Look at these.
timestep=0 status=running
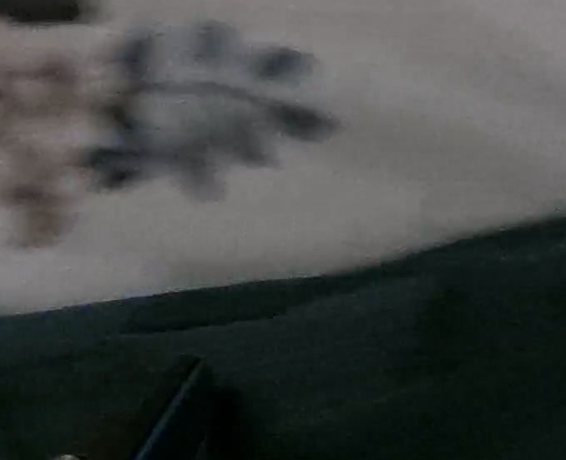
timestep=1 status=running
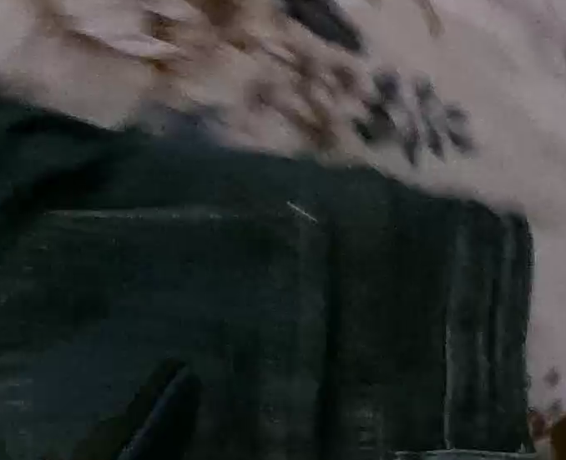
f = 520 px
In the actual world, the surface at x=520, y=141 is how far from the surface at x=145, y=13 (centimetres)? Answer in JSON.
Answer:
{"estimate_cm": 22.1}
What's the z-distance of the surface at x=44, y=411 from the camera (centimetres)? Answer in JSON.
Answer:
{"estimate_cm": 17.3}
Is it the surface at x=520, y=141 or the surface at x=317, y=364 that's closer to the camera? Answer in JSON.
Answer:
{"estimate": "surface at x=317, y=364"}
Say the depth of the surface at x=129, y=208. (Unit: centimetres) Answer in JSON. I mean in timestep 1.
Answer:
{"estimate_cm": 19.9}
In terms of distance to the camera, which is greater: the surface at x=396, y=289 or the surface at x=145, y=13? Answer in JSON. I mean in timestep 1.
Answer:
{"estimate": "surface at x=145, y=13"}
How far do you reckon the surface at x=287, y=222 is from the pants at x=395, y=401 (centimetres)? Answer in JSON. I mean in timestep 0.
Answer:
{"estimate_cm": 5.8}
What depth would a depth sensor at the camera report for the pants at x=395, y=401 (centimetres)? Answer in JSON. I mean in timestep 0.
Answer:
{"estimate_cm": 12.6}
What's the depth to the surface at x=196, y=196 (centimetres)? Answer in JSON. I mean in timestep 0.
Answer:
{"estimate_cm": 14.7}
